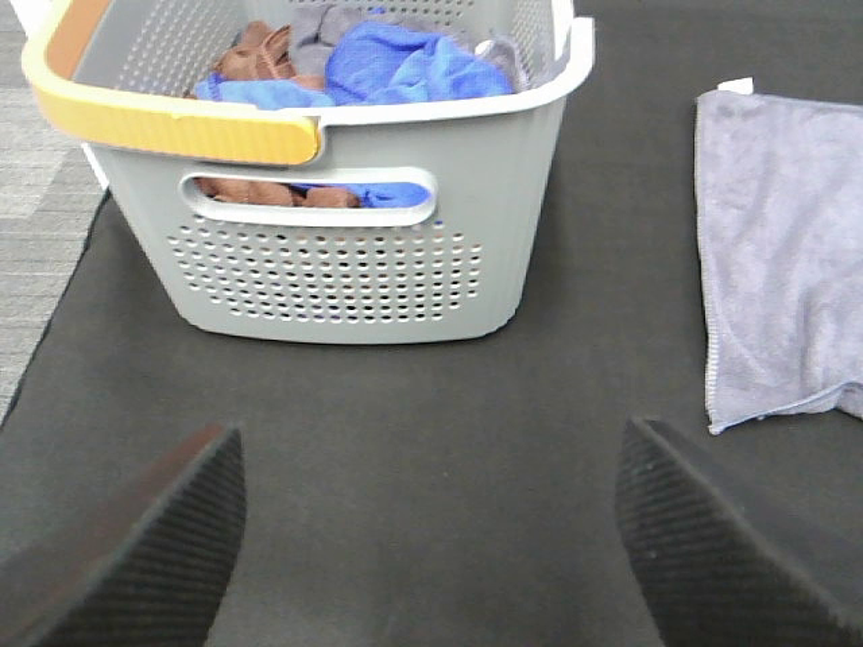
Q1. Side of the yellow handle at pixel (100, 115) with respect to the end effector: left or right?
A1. left

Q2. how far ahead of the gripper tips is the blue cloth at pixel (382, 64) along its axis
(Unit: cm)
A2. 43.5

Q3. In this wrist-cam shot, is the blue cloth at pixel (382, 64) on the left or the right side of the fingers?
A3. left

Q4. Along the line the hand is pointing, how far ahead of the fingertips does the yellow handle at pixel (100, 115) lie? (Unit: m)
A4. 0.190

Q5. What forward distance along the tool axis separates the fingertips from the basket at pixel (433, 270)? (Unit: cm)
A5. 24.4

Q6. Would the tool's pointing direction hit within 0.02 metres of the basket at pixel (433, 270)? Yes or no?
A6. no

